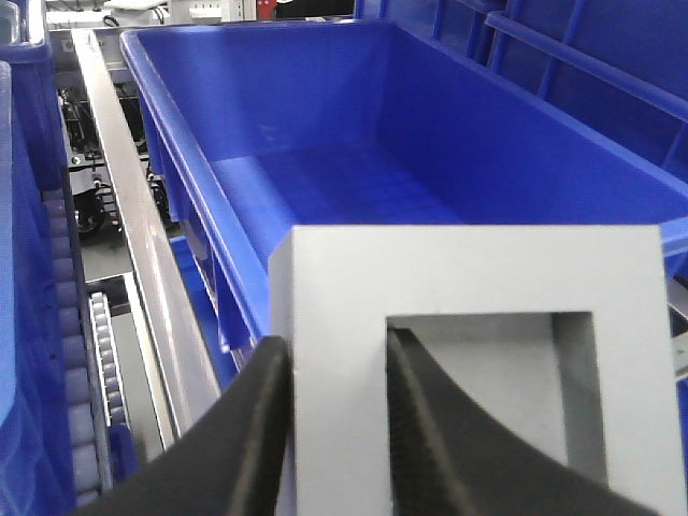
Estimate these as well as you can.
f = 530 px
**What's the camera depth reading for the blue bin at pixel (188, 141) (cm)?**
39.4cm

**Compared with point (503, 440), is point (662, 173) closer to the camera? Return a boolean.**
False

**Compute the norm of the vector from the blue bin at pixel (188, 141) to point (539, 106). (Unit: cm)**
32.5cm

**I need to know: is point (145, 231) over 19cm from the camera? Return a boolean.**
True

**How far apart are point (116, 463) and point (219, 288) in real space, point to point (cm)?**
15.2cm

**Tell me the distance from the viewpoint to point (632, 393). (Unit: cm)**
11.8cm

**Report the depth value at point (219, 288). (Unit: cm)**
37.5cm

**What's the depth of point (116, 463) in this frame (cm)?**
39.1cm

